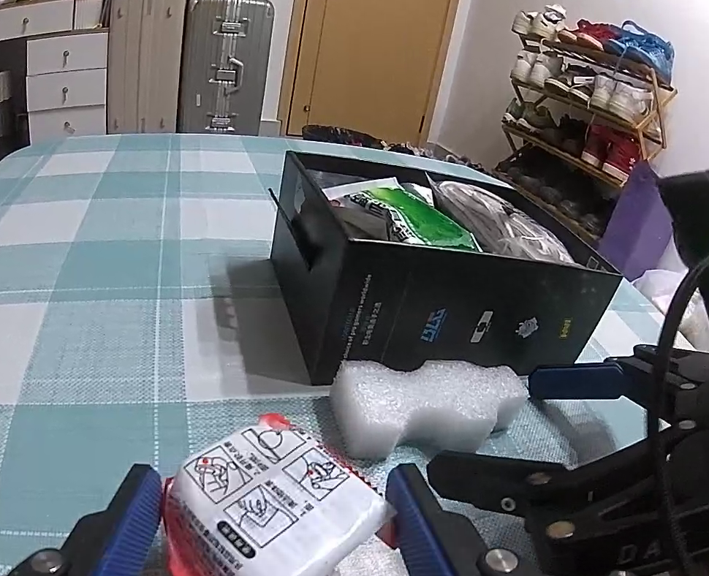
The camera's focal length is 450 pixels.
Euclidean point (659, 395)–point (462, 125) (cm) = 258.9
range to point (659, 395) (cm) = 16.1
point (77, 85) z distance from camera (cm) = 143.4
Euclidean point (274, 465)–point (304, 65) (cm) = 245.3
